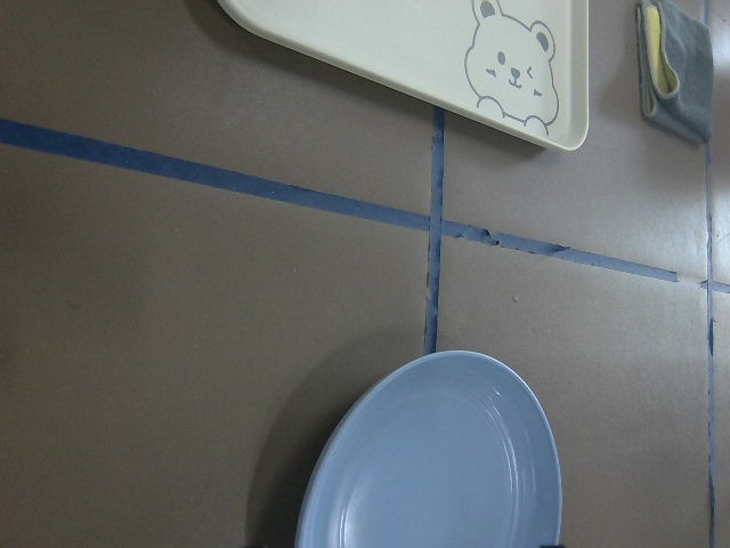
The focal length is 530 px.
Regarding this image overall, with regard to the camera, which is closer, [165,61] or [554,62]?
[165,61]

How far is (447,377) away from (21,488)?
0.22m

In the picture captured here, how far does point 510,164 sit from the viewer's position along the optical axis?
384 mm

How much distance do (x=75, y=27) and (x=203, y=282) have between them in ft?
0.40

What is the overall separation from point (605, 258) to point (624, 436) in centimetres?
15.3

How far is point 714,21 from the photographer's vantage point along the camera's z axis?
616 millimetres

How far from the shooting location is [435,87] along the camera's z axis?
0.34 metres

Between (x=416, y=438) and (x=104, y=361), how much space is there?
0.584 ft

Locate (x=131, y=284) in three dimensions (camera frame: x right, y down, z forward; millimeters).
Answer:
(-102, 3, 232)

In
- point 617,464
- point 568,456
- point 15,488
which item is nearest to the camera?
point 15,488

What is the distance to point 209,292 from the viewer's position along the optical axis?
25.2cm

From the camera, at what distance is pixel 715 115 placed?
0.60m

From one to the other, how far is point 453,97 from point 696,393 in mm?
404

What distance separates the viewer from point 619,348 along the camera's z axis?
455 mm

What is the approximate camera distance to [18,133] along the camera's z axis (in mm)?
210

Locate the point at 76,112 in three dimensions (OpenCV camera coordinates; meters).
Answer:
(-0.121, -0.069, 0.223)

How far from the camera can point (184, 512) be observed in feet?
0.79

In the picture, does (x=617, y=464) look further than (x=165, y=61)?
Yes

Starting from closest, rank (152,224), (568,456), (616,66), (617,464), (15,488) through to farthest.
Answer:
(15,488) → (152,224) → (568,456) → (617,464) → (616,66)

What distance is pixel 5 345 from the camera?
0.20m

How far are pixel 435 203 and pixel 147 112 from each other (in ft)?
0.58

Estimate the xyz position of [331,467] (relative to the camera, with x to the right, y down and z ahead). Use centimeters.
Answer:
(-1.7, 9.4, 26.2)
